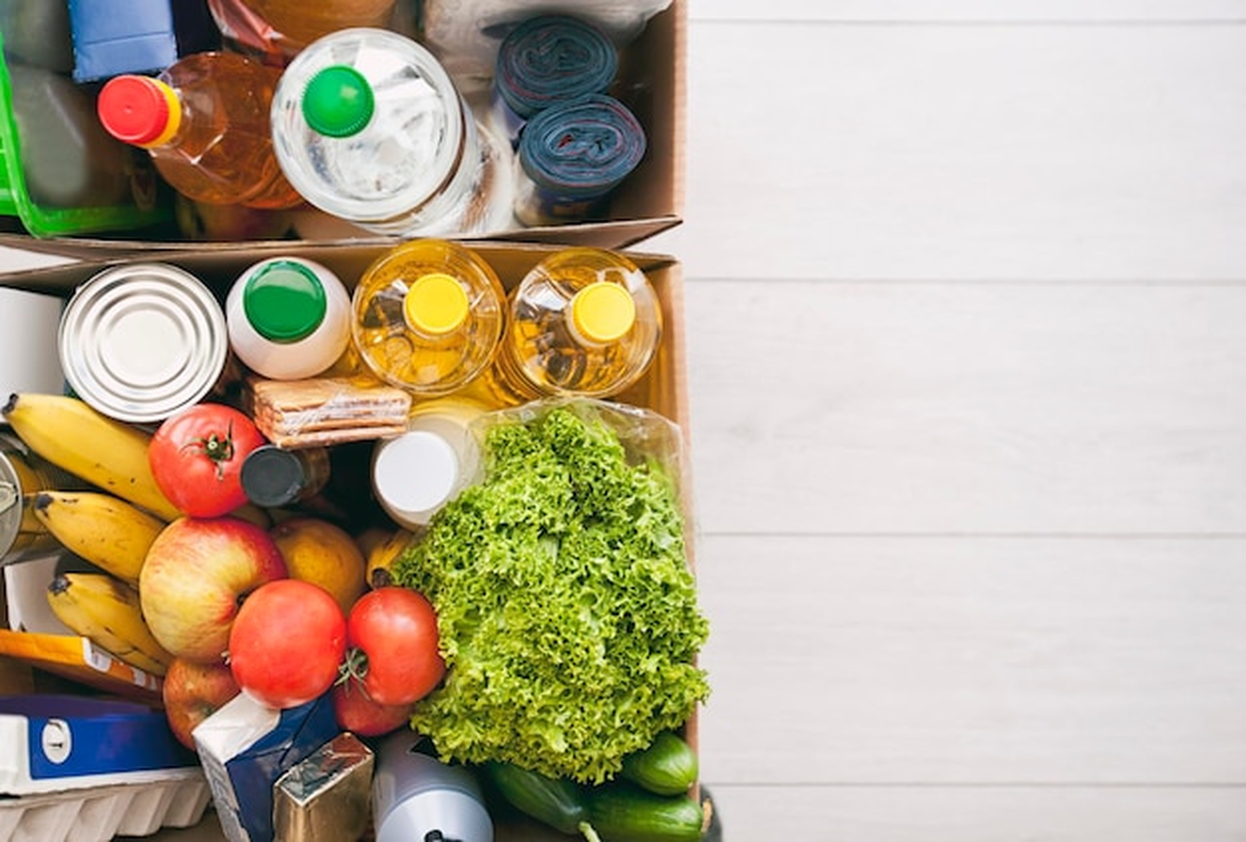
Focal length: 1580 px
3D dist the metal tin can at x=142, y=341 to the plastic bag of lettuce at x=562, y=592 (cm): 26
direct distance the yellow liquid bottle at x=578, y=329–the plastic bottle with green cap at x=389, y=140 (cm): 15
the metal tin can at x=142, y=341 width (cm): 9
